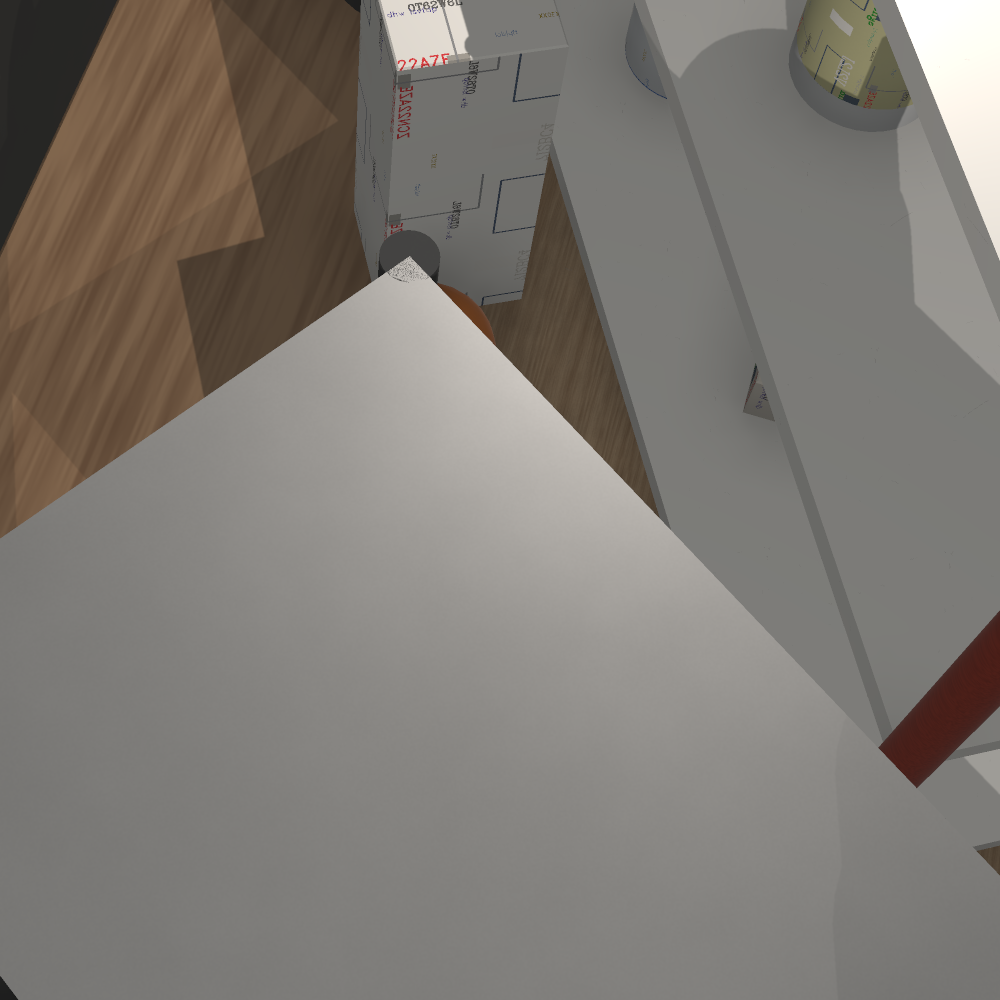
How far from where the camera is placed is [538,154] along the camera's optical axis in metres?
0.846

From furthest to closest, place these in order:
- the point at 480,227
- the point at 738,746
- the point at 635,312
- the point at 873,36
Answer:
the point at 635,312 > the point at 480,227 > the point at 873,36 > the point at 738,746

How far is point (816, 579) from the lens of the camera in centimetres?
89.8

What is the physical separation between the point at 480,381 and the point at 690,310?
459 mm

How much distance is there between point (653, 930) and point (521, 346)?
1.736 feet

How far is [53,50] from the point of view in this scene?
1.279 m

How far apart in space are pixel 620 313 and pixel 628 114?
120 millimetres

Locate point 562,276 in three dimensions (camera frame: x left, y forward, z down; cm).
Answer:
(-3.2, 96.9, -11.3)

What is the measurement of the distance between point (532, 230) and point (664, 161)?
0.120 m

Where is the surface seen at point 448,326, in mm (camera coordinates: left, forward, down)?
(14, 515, -47)

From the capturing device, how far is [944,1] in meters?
0.556

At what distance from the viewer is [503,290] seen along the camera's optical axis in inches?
37.34

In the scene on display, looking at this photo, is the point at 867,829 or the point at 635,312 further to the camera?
the point at 635,312

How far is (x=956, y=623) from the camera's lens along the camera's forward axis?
684 mm

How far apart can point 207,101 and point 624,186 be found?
0.221 m

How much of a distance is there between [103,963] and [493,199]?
0.503 m

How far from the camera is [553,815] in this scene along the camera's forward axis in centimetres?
46.2

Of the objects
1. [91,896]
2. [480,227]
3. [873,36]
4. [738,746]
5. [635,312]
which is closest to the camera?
[91,896]

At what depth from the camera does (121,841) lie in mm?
450

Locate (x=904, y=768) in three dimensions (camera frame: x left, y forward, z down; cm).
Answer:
(-13.5, 64.1, 8.9)

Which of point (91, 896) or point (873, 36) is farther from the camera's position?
point (873, 36)

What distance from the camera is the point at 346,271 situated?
3.152 feet
